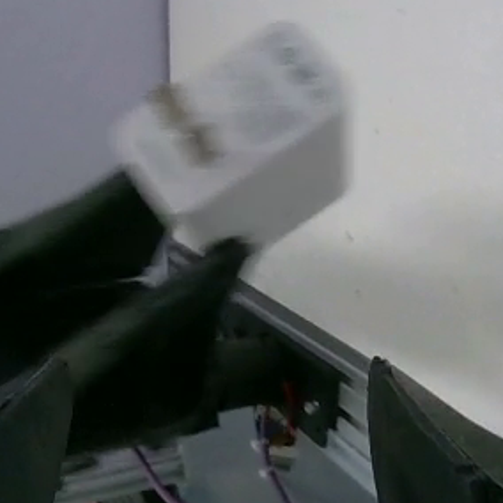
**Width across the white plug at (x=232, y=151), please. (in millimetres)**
52

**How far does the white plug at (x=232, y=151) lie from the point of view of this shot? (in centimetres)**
16.3

